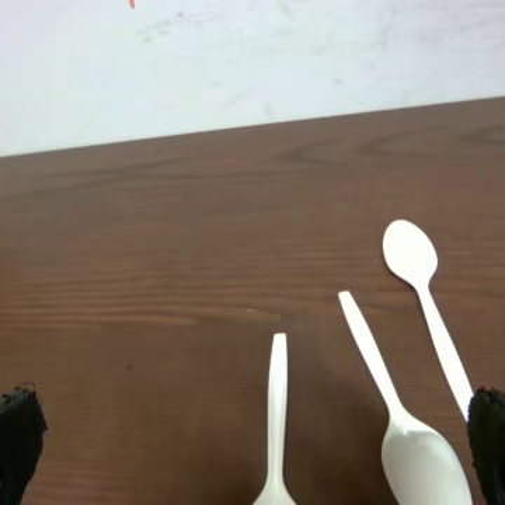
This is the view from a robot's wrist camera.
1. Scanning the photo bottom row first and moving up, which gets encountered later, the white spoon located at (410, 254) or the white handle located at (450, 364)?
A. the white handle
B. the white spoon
B. the white spoon
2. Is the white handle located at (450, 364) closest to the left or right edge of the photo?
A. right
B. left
A. right
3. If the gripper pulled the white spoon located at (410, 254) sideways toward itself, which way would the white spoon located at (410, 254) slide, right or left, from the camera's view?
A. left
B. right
A. left
